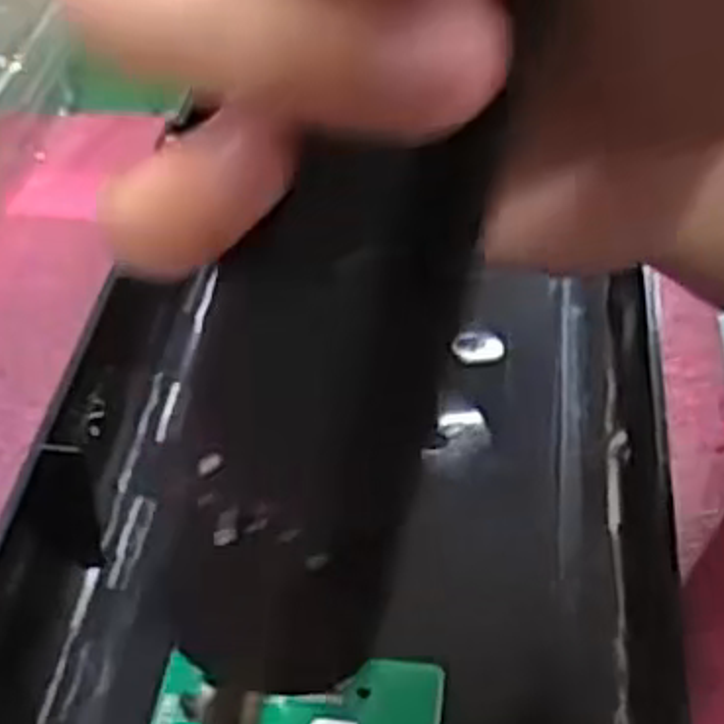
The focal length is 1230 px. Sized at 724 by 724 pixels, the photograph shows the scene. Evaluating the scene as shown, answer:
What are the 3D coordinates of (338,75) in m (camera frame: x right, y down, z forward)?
(-0.003, -0.030, 0.135)

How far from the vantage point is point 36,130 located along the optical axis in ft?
1.49

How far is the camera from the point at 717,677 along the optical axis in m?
0.28

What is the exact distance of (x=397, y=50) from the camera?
5.32 inches

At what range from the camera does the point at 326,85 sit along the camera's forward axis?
5.33 inches

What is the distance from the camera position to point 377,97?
137 millimetres

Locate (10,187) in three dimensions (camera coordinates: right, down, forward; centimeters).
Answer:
(-12.4, -6.1, 43.5)

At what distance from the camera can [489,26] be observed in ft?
0.45

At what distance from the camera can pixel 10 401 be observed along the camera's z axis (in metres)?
0.35

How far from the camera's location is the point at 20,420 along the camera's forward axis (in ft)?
1.12

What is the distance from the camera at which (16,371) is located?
0.36 meters

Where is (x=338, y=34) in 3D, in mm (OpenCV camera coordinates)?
(-3, -33, 133)
